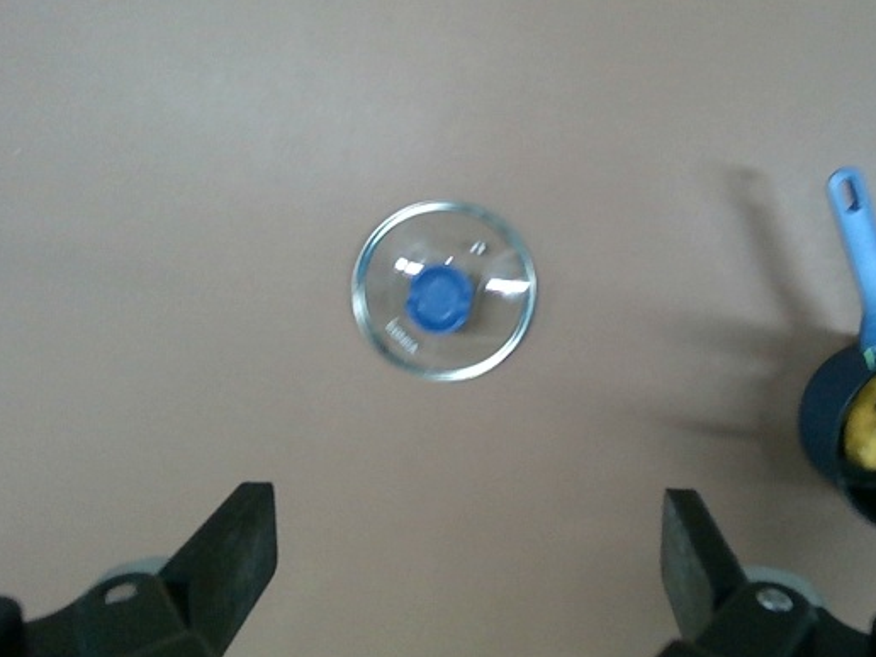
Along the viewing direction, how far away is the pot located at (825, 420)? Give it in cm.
59.3 cm
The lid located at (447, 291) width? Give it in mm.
174 mm
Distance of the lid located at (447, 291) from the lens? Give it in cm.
57.9 cm
